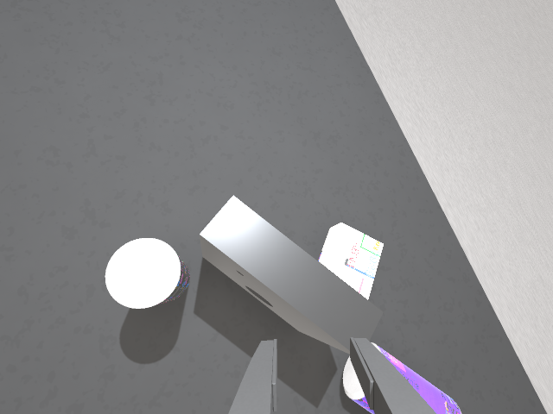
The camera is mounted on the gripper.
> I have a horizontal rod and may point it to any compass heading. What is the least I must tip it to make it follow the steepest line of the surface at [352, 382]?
90°
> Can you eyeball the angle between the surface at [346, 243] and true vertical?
90°
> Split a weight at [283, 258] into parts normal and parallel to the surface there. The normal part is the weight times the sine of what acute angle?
90°
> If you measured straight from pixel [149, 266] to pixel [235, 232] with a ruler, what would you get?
2.8 inches
